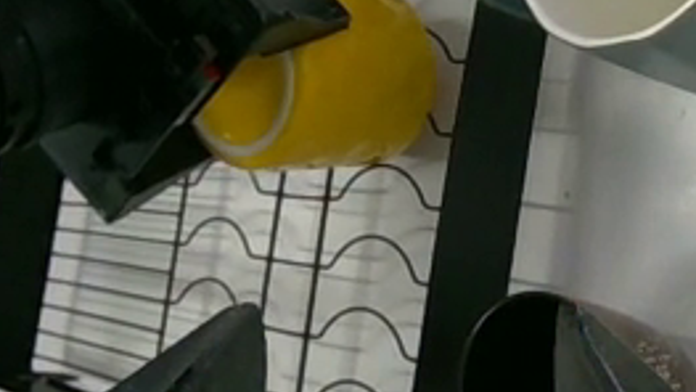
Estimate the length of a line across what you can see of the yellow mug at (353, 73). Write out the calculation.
Physical size ≈ 10.2 cm
Edges: (265, 168), (411, 11)
Apparent size = √((411 − 265)² + (168 − 11)²) = 214 px
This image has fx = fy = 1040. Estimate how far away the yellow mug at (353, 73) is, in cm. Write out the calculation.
Distance = focal length × physical size / apparent size = 1040 × 10.2 / 214 = 49.6 cm
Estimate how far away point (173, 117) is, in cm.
37.7
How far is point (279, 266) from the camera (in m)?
0.57
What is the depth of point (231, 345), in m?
0.13
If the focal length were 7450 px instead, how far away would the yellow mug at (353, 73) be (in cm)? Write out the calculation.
Distance = focal length × physical size / apparent size = 7450 × 10.2 / 214 = 355.1 cm
